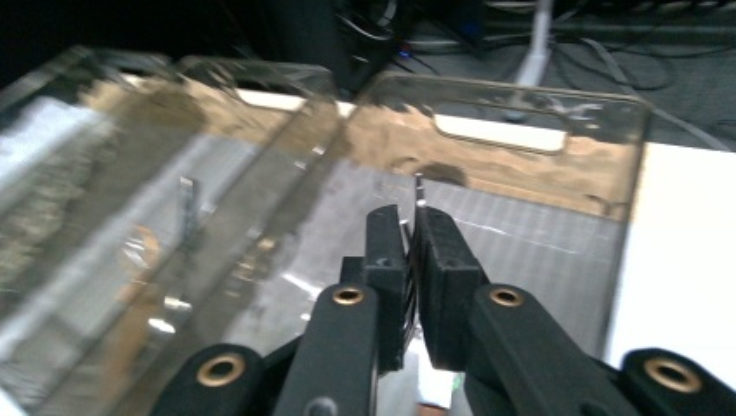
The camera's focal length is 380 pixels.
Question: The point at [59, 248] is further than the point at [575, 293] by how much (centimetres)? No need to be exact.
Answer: Approximately 7 centimetres.

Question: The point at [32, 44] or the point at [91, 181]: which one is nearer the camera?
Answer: The point at [91, 181].

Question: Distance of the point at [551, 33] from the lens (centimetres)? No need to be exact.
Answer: Approximately 151 centimetres.

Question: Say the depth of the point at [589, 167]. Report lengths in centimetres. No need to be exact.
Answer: Approximately 22 centimetres.

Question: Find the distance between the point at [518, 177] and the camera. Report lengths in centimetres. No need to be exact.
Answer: Approximately 25 centimetres.

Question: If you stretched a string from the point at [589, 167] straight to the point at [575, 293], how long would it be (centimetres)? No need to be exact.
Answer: Approximately 8 centimetres.

